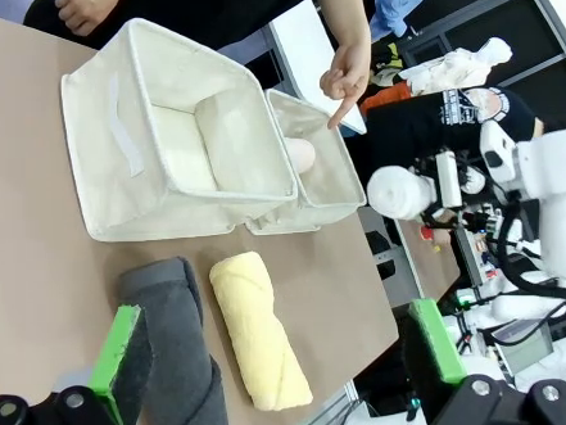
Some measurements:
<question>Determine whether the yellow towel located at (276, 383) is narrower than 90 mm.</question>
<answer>Yes.</answer>
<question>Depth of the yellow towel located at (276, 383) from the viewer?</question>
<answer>Roughly 563 mm.</answer>
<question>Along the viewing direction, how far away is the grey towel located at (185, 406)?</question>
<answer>Roughly 418 mm.</answer>
